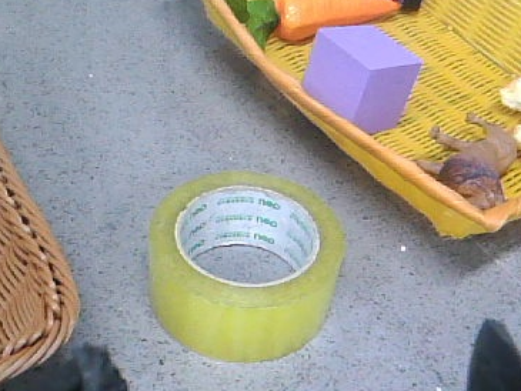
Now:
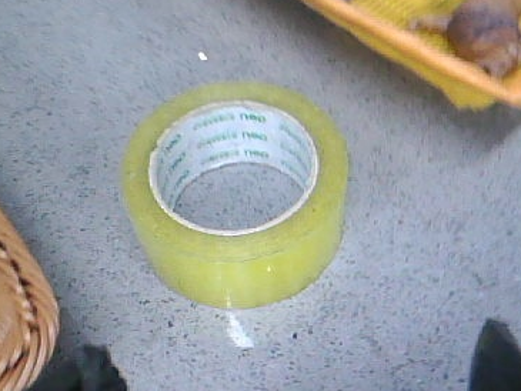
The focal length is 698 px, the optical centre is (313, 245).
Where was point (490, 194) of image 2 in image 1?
[458, 310]
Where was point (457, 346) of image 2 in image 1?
out of view
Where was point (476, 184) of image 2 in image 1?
[447, 300]
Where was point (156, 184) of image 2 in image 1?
[179, 237]
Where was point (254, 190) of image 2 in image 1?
[256, 269]
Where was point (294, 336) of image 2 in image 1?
out of view
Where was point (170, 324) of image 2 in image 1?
[161, 362]
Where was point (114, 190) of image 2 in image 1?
[134, 246]
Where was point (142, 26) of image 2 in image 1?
[185, 127]
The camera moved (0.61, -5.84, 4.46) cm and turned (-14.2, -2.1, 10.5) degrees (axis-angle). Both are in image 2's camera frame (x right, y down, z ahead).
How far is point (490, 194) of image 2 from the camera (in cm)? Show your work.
In image 1: (458, 310)
Lens distortion: small
With the camera's turn undone = (458, 310) rotated by (14.2, 2.1, -10.5) degrees = (480, 106)
Parallax in y = 106 - 194 = -88 px
Pixels from centre = 106 - 245 = -139 px
Depth = (focal length * move down - pixels from centre * move ahead) / parallax = (698 * (-5.84) - (-139) * 4.46) / (-88) = (-4076.32 - (-619.94)) / (-88) = -3456.38 / (-88) = 39.3 cm
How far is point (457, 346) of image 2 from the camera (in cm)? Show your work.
In image 1: out of view, so can't triangulate
Estimated depth ~ 34.0 cm
